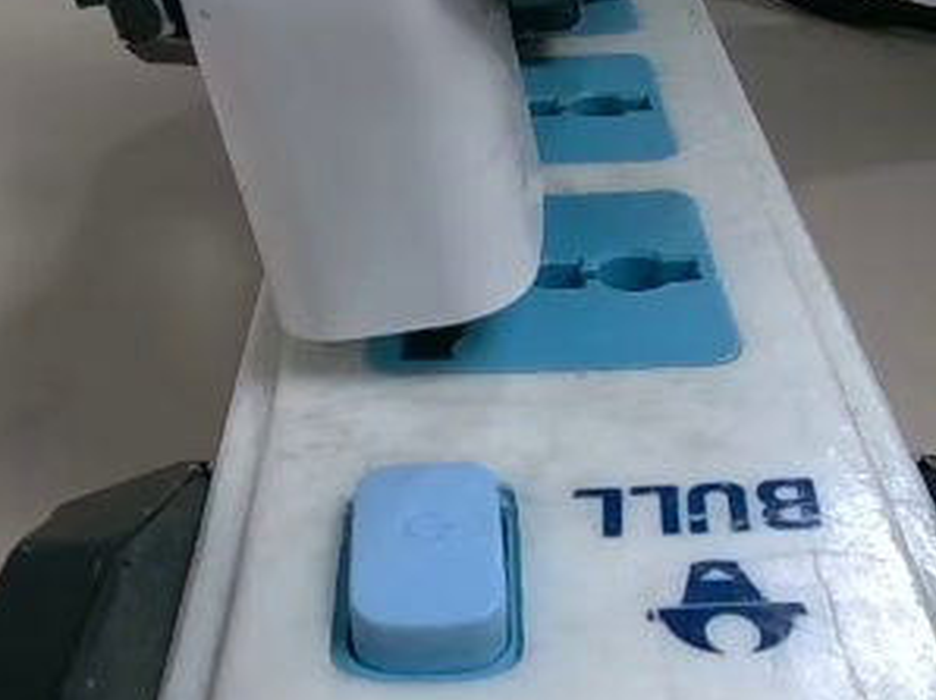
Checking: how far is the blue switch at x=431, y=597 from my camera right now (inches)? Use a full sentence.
The estimated depth of the blue switch at x=431, y=597 from the camera is 3.3in.
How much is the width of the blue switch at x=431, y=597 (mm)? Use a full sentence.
The span of the blue switch at x=431, y=597 from edge to edge is 11mm.
